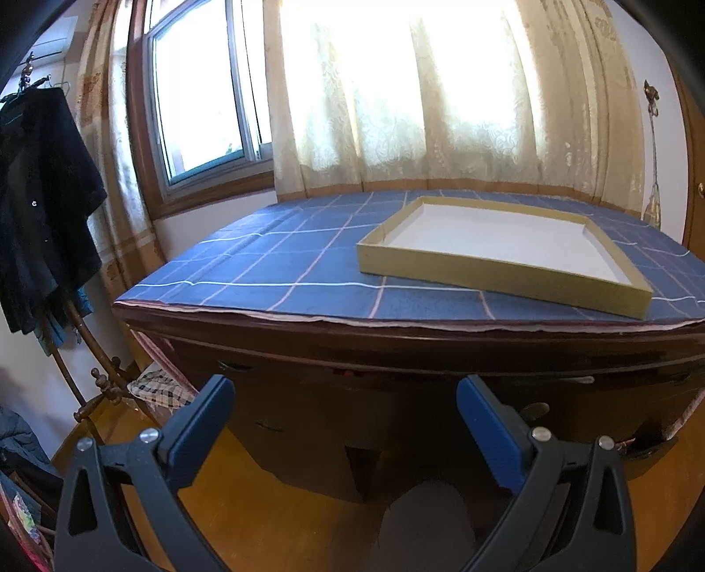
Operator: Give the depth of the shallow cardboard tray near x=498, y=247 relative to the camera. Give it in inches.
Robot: From the lens, the shallow cardboard tray near x=498, y=247 is about 10.9 inches away.
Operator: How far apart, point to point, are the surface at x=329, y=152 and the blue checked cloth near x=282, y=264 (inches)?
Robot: Going straight from the surface at x=329, y=152 to the blue checked cloth near x=282, y=264 covers 19.3 inches.
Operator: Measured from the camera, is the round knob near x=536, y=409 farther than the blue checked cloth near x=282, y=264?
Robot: No
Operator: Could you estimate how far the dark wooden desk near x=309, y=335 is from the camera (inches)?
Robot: Relative to the camera, the dark wooden desk near x=309, y=335 sits at a depth of 8.6 inches.
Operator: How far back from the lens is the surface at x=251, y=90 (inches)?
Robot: The camera's distance to the surface at x=251, y=90 comes out to 27.6 inches.
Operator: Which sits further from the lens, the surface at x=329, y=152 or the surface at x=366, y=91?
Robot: Given the surface at x=366, y=91 and the surface at x=329, y=152, the farther one from the lens is the surface at x=329, y=152.
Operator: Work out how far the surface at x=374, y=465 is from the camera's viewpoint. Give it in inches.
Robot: The surface at x=374, y=465 lies at roughly 27.2 inches from the camera.
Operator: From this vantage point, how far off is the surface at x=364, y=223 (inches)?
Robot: The surface at x=364, y=223 appears at a camera distance of 16.9 inches.
